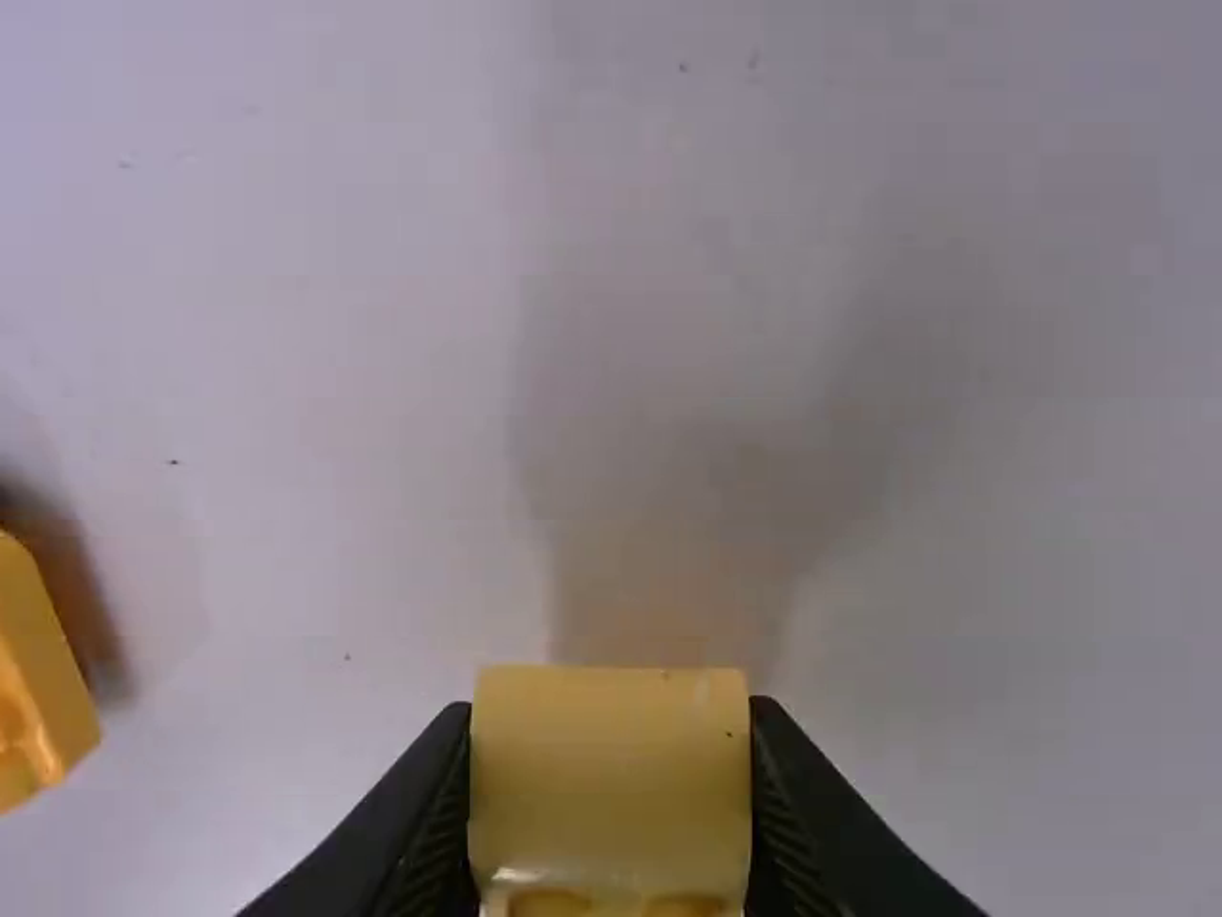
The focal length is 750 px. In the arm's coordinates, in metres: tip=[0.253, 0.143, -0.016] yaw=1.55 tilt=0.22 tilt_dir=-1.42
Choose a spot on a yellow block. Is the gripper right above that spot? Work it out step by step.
Yellow block: pixel (611, 774)
Where the gripper would land: (618, 742)
Gap right in the picture: about 0.001 m
Gap up in the picture: about 0.005 m (measured in the arm's xy plane; from this camera angle, the point appears below the landing spot)
Picture right, in the arm's axes = (cos(yaw), sin(yaw)) = (cos(1.55), sin(1.55)) = (0.021, 1.000)
Picture up, in the arm's axes = (-sin(yaw), cos(yaw)) = (-1.000, 0.021)
Move = gap right * picture right + gap up * picture up = 0.001 * (0.021, 1.000) + 0.005 * (-1.000, 0.021) = (-0.005, 0.001) m
Goal = tip + move = (0.253, 0.143) + (-0.005, 0.001) = (0.248, 0.144) m
Distance to move = sqrt((-0.005)^2 + 0.001^2) = 0.005 m
Lined up (within 0.02 m)? 0.005 < 0.02, so yes
